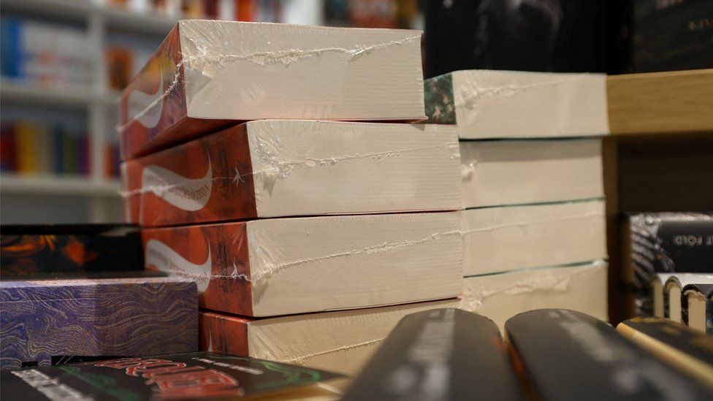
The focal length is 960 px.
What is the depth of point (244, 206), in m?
0.440
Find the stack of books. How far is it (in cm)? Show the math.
Position in the image: (294, 187)
Opposite edges: (172, 32), (399, 315)
Size in the image = sqrt((399 - 172)**2 + (315 - 32)**2) = 363 px
Physical size ~ 17.2 cm
Depth = focal length * physical size / size in the image = 960 * 17.2 / 363 = 45.5 cm
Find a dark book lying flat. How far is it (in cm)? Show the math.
Position in the image: (440, 360)
Opposite edges: (362, 370), (507, 354)
Size in the image = sqrt((507 - 362)**2 + (370 - 354)**2) = 146 px
Physical size ~ 5.0 cm
Depth = focal length * physical size / size in the image = 960 * 5.0 / 146 = 32.9 cm
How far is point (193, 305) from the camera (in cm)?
46.5
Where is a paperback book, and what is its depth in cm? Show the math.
Position in the image: (294, 172)
Opposite edges: (125, 184), (458, 158)
Size in the image = sqrt((458 - 125)**2 + (184 - 158)**2) = 334 px
Physical size ~ 16.0 cm
Depth = focal length * physical size / size in the image = 960 * 16.0 / 334 = 46.0 cm
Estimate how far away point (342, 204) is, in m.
0.451
